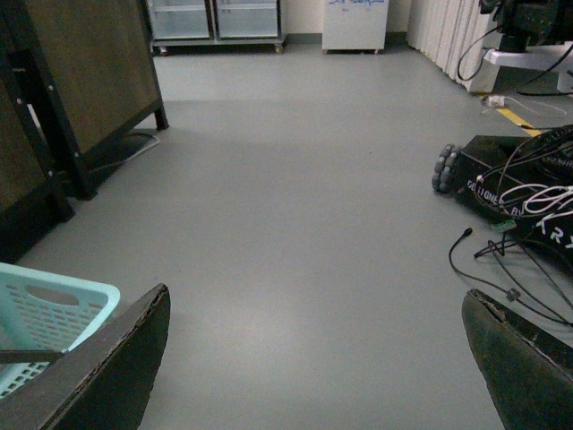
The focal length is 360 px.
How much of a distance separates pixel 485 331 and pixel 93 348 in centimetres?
9.1

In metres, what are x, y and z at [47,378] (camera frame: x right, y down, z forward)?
(-0.044, 0.029, 0.065)

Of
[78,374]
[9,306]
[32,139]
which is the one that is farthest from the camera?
[32,139]

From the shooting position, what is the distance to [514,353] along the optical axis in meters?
0.08

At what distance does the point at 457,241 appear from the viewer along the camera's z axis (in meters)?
0.95

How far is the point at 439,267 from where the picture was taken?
87.8 cm

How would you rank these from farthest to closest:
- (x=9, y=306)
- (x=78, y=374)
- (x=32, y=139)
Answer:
(x=32, y=139), (x=9, y=306), (x=78, y=374)

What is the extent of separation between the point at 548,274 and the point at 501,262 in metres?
0.10

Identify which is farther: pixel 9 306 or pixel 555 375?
pixel 9 306

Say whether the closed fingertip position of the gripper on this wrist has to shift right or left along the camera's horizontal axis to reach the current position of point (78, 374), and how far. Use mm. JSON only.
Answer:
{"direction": "left", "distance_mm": 47}

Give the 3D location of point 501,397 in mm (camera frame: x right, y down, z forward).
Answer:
(51, 42, 84)

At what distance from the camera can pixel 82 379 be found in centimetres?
6.5

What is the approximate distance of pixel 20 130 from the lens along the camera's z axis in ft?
3.02

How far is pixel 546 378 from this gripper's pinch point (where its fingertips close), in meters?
0.05

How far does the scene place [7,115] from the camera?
885 mm

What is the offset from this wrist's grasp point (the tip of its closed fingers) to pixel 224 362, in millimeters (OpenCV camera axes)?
(-126, 247, 570)

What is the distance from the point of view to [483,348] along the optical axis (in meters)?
0.09

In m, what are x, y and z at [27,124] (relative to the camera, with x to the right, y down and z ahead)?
(-0.688, -0.250, 0.936)

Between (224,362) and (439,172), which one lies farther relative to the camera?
(439,172)

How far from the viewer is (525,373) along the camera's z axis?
0.08 meters

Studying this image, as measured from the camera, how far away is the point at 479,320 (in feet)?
0.30

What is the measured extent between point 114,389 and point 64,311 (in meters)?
0.62

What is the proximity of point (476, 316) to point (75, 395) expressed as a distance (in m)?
0.09

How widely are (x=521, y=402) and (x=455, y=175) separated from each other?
1.09 meters

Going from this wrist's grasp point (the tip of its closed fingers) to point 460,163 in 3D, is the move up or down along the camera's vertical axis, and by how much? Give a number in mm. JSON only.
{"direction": "up", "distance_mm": 184}
